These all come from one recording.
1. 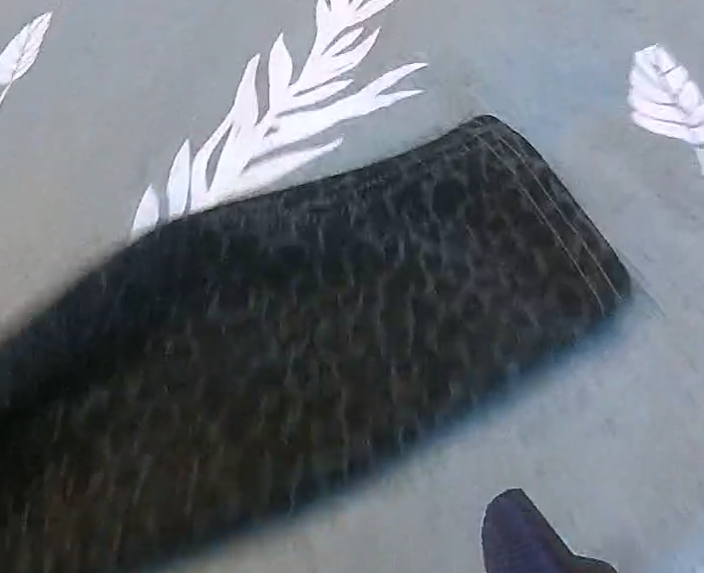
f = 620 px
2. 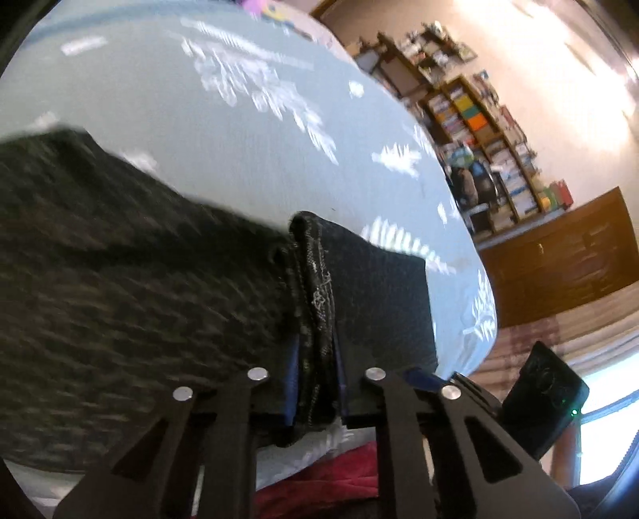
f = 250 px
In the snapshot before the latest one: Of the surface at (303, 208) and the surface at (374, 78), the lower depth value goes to the surface at (303, 208).
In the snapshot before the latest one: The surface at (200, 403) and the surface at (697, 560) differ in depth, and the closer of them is the surface at (697, 560).
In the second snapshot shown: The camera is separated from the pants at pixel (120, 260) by 123 millimetres.
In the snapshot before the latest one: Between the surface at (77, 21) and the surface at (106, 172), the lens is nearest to the surface at (106, 172).
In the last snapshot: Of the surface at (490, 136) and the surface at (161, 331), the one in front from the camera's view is the surface at (161, 331).
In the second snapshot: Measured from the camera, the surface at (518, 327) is 1671 millimetres away.
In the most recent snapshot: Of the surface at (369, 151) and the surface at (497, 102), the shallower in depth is the surface at (369, 151).
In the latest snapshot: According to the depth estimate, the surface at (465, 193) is 1413 millimetres from the camera.
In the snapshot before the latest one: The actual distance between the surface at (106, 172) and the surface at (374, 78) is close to 140 millimetres.
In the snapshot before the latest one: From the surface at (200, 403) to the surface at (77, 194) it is 146 millimetres.
